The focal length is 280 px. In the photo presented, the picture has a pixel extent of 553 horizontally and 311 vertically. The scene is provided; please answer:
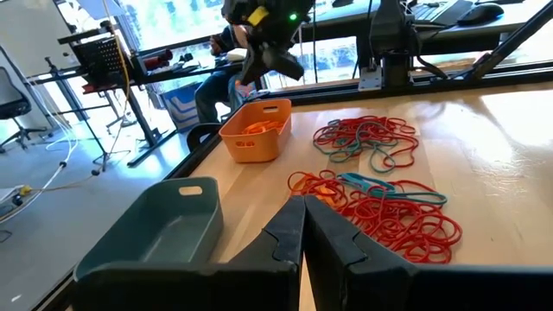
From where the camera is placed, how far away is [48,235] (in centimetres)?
188.7

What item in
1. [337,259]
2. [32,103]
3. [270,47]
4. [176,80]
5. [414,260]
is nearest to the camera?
[337,259]

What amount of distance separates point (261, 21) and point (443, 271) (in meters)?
0.41

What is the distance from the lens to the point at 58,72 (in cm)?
259.2

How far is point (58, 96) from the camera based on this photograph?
3.49 metres

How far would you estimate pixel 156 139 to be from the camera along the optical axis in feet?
9.56

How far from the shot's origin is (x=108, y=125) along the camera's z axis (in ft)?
11.13

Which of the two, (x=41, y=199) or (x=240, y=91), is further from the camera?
(x=41, y=199)

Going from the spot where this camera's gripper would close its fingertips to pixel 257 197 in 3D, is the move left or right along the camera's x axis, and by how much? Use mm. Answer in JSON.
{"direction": "left", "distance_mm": 39}

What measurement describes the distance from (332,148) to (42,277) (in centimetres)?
188.3

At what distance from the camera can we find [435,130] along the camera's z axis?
445mm

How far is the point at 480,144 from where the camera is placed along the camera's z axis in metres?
0.39

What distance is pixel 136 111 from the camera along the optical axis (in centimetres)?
262.3

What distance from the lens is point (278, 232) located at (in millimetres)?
72

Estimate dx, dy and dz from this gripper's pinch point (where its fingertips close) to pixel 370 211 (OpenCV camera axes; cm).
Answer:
(9.1, 4.0, 20.0)

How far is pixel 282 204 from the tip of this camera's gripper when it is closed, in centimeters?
26.1

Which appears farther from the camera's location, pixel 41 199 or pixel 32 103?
pixel 32 103

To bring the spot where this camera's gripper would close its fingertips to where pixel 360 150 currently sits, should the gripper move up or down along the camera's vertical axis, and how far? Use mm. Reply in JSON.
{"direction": "up", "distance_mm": 31}

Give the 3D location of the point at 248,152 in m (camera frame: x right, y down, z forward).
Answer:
(-0.051, -0.009, 0.470)

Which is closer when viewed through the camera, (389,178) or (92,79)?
(389,178)

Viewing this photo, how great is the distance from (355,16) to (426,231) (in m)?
0.74

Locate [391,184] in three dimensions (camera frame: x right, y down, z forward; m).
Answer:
(0.141, 0.033, 0.349)

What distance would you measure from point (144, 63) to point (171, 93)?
2.497 feet

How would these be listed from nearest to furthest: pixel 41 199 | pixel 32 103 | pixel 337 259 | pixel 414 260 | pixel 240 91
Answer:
pixel 337 259, pixel 414 260, pixel 240 91, pixel 41 199, pixel 32 103

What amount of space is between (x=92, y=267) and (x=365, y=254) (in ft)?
0.98

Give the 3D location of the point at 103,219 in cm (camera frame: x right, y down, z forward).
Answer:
(-119.6, 42.0, 188.7)

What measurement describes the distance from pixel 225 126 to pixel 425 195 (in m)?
0.34
